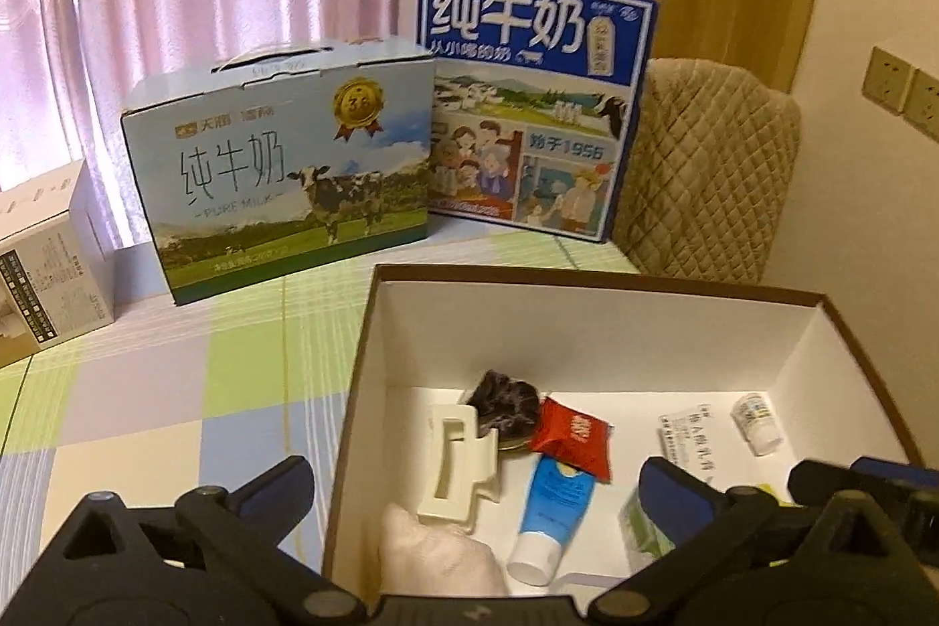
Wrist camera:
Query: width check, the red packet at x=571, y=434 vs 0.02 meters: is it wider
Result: Yes.
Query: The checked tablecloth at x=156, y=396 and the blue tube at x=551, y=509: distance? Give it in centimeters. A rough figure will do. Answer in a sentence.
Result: The vector from the checked tablecloth at x=156, y=396 to the blue tube at x=551, y=509 has a length of 32 centimeters.
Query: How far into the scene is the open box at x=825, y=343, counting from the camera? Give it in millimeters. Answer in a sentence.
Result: From where the picture was taken, the open box at x=825, y=343 is about 323 millimeters away.
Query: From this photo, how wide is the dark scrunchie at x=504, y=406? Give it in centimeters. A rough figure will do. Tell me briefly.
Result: For the dark scrunchie at x=504, y=406, the width is 5 centimeters.
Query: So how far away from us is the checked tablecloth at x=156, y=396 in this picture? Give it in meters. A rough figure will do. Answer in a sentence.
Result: The z-distance from the camera to the checked tablecloth at x=156, y=396 is 0.35 meters.
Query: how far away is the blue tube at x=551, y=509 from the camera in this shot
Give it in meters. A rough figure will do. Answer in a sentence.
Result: Relative to the camera, the blue tube at x=551, y=509 sits at a depth of 0.30 meters.
